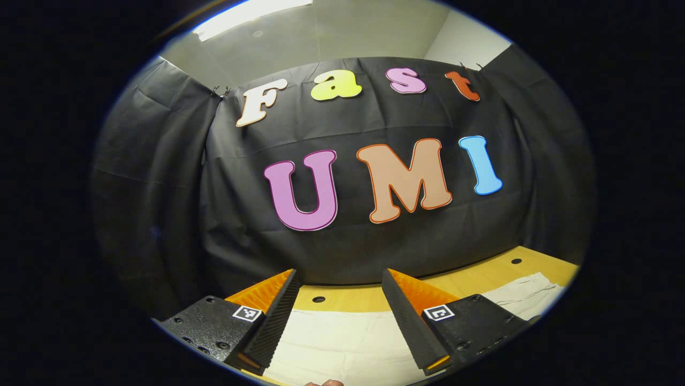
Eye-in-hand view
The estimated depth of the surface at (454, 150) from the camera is 0.536 meters.
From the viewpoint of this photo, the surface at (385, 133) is 0.561 meters away.
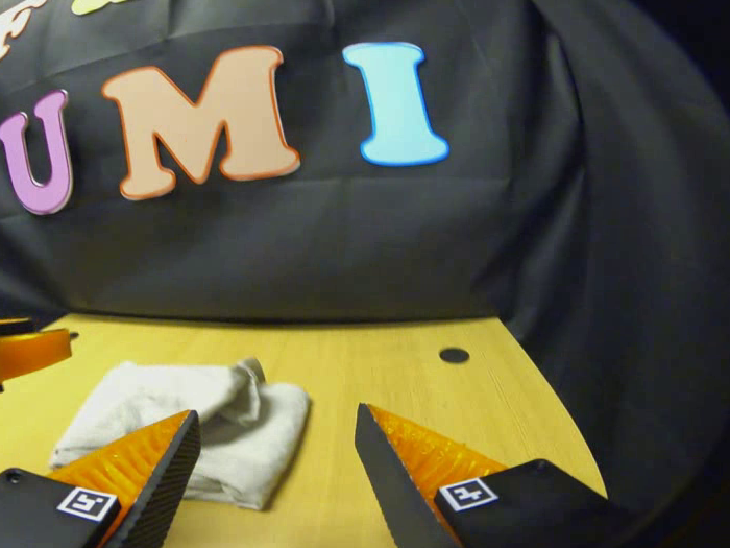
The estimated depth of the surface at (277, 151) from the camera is 0.549 meters.
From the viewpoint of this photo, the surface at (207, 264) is 0.621 meters away.
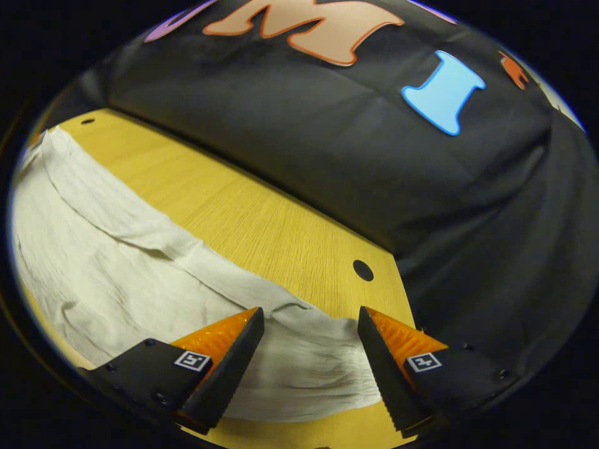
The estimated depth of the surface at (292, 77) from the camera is 0.315 meters.
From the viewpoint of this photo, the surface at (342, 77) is 0.304 meters away.
